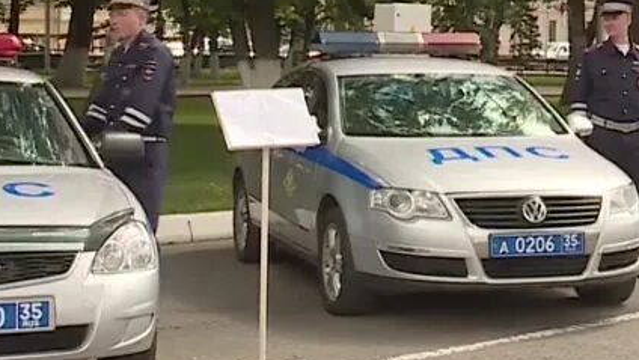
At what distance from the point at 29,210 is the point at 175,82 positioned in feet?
8.27

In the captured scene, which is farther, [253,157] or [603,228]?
[253,157]

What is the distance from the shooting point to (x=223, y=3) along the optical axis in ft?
93.9

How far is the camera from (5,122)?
8.10 metres

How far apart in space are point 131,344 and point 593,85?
16.3ft

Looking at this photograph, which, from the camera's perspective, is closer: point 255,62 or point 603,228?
point 603,228

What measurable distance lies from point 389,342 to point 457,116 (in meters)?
2.11

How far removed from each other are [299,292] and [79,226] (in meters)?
3.60

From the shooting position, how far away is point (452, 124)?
32.6 ft

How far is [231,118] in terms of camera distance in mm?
8136

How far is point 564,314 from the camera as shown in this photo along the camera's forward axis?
930 cm

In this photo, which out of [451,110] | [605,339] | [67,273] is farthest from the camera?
[451,110]

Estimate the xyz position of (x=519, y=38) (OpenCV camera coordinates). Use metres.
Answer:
(10.29, -7.31, 77.27)

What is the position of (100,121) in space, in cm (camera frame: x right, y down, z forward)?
(-129, -35, 908)

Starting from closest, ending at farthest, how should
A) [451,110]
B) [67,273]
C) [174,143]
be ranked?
1. [67,273]
2. [451,110]
3. [174,143]

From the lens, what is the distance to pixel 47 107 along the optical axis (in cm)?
832

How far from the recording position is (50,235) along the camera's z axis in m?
6.75

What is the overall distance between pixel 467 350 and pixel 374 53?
12.6 ft

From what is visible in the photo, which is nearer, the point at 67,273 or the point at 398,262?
the point at 67,273

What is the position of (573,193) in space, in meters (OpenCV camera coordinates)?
(1.47, 0.08, 8.66)

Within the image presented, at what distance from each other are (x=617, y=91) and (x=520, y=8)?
171 feet

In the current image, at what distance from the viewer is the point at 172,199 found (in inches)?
587

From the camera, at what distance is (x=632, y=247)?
8.94 meters
